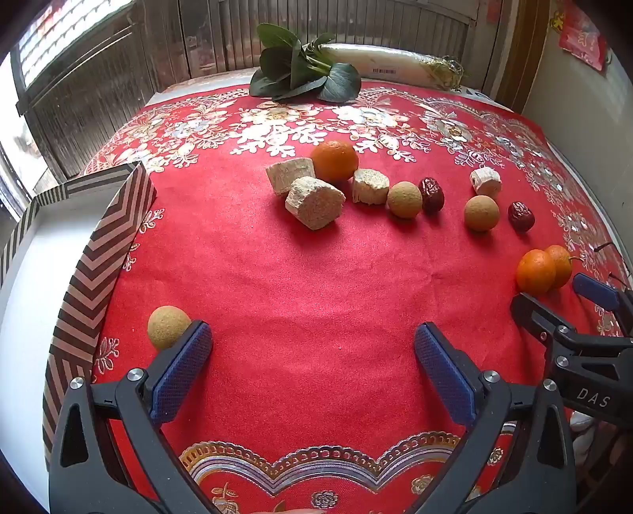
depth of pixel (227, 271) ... 13.1 centimetres.
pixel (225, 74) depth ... 40.1 centimetres.
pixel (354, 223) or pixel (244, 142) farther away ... Pixel (244, 142).
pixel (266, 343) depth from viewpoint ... 11.0 centimetres.
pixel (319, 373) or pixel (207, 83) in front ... Pixel (319, 373).
